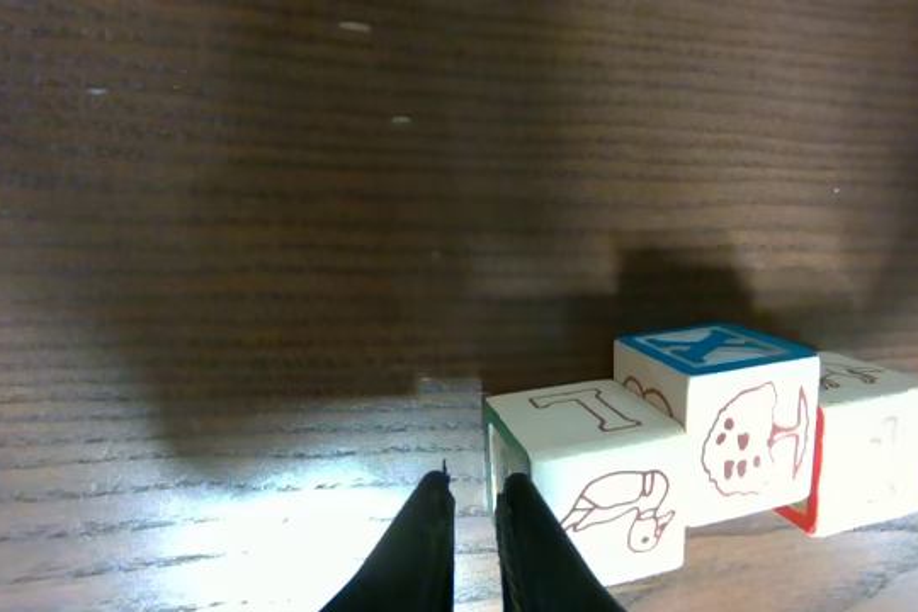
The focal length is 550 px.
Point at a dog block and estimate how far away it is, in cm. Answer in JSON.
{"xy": [876, 446], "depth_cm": 10.7}
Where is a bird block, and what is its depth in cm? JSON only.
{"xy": [583, 485], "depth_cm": 9.2}
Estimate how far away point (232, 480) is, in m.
0.11
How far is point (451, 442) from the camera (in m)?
0.12
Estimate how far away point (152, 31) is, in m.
0.09
